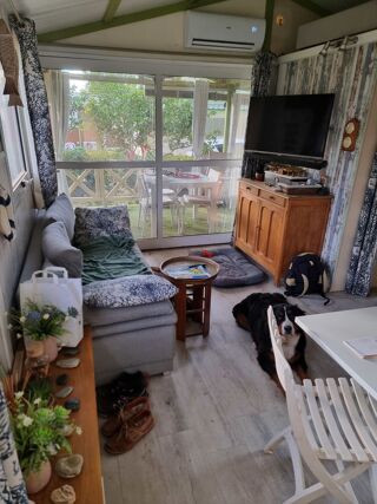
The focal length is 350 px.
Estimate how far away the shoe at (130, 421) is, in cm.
184.8
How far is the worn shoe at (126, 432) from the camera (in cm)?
180.6
